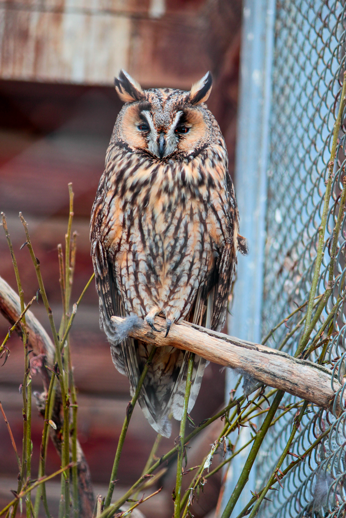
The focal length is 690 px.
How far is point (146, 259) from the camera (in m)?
0.675
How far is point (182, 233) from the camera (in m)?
0.659
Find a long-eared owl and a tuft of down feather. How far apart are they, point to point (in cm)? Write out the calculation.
Long-eared owl: pixel (163, 234), depth ≈ 66.0 cm
Tuft of down feather: pixel (125, 328), depth ≈ 62.7 cm
Difference in the image plane ≈ 9.3 cm
Depth difference = 66.0 - 62.7 = 3.3 cm
Distance = √(difference in the image plane² + depth difference²) = √(9.3² + 3.3²) = 9.9 cm
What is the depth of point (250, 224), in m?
0.876
